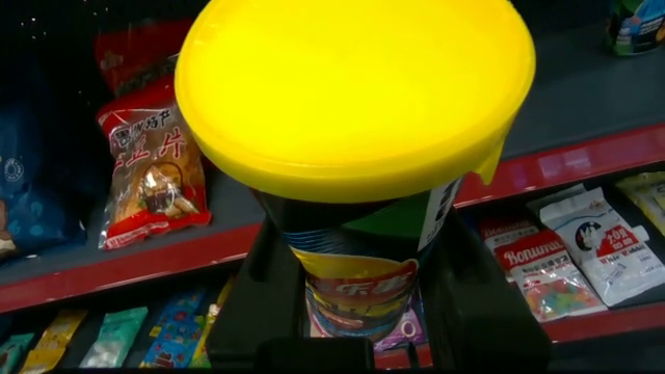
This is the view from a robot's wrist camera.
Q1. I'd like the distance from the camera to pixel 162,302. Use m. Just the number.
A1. 0.937

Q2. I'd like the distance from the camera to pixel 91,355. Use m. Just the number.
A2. 0.854

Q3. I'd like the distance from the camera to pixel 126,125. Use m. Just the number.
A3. 0.537

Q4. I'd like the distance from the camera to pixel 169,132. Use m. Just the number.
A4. 0.507

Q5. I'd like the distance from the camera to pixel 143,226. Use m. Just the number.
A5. 0.483

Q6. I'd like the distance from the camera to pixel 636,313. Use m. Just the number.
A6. 0.607

